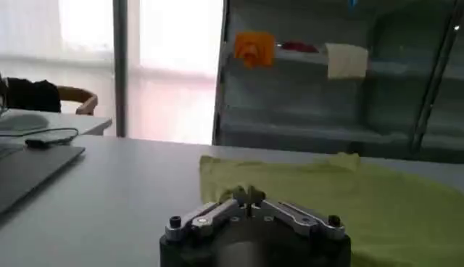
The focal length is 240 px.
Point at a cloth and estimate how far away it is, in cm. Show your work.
Location: (255, 43)
Opposite edges: (234, 50), (273, 50)
Apparent span = 273 - 234 = 39 px
Actual span ≈ 17.8 cm
Depth = focal length · actual span / apparent span = 240 · 17.8 / 39 = 109.5 cm
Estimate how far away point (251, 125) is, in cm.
116.7
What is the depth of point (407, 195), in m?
0.459
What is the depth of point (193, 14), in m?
1.555
